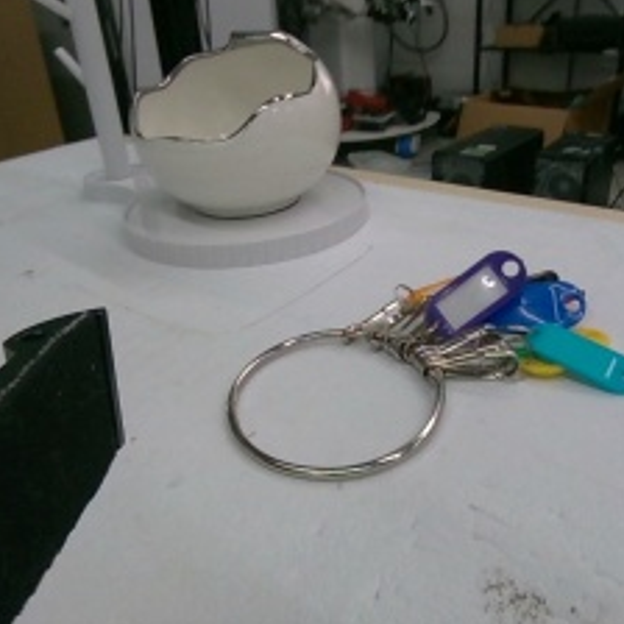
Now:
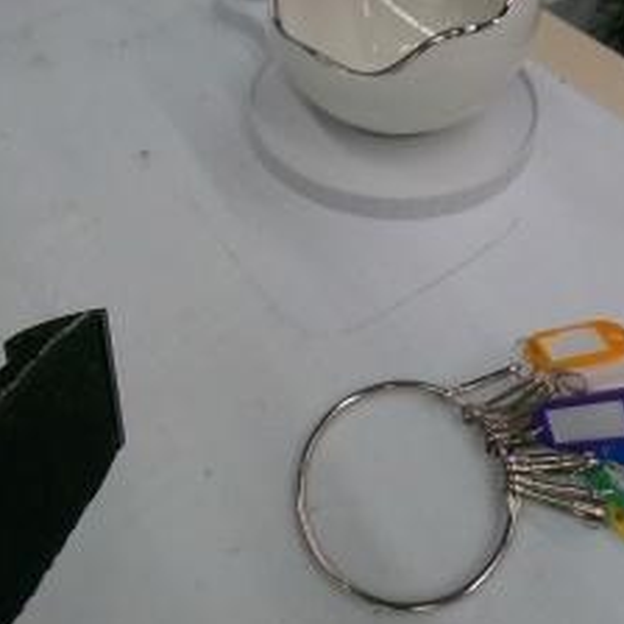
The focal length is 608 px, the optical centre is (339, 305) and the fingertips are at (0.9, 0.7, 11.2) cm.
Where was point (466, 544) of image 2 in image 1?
[406, 418]
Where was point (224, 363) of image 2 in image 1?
[133, 367]
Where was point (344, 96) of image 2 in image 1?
[208, 173]
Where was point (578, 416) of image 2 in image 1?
[461, 295]
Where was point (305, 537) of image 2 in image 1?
[254, 450]
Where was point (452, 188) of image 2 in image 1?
[313, 227]
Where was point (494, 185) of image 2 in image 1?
[346, 226]
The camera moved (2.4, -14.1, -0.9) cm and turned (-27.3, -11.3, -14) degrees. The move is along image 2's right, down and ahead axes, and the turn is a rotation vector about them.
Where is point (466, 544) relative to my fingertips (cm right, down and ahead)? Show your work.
Same point in image 1: (406, 418)
Lens distortion: small
Without the rotation = (406, 418) rotated by (27.3, 11.3, 14) degrees = (541, 152)
Disparity in y = 152 − 544 = -392 px
Pixels from centre = 152 − 305 = -153 px
Depth = (focal length × move down − pixels from centre × move ahead) ÷ disparity = (608 × (-14.1) − (-153) × (-0.9)) ÷ (-392) = (-8572.8 − 137.7) ÷ (-392) = -8710.5 ÷ (-392) = 22.2 cm
Right of the camera = (x − centre x) × depth ÷ focal length = (466 − 339) × 22.2 ÷ 608 = 4.6 cm
Down from the camera = (y − centre y) × depth ÷ focal length = (544 − 305) × 22.2 ÷ 608 = 8.7 cm
From the fingertips = (right, down, depth) − fingertips = (4.6, 8.7, 22.2) − (0.9, 0.7, 11.2) = (3.7, 8.0, 11.0) cm
Is that point where the fingertips would close? no
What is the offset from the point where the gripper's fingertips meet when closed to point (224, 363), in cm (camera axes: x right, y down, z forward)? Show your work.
Same point in image 1: (133, 367)
Lens distortion: small
Without the rotation = (133, 367) rotated by (27.3, 11.3, 14) degrees = (277, 31)
Disparity in y = 31 − 363 = -332 px
Pixels from centre = 31 − 305 = -274 px
Depth = (focal length × move down − pixels from centre × move ahead) ÷ disparity = (608 × (-14.1) − (-274) × (-0.9)) ÷ (-332) = (-8572.8 − 246.6) ÷ (-332) = -8819.4 ÷ (-332) = 26.6 cm
Right of the camera = (x − centre x) × depth ÷ focal length = (224 − 339) × 26.6 ÷ 608 = -5.0 cm
Down from the camera = (y − centre y) × depth ÷ focal length = (363 − 305) × 26.6 ÷ 608 = 2.5 cm
From the fingertips = (right, down, depth) − fingertips = (-5.0, 2.5, 26.6) − (0.9, 0.7, 11.2) = (-5.9, 1.8, 15.4) cm
Is that point where the fingertips would close? no
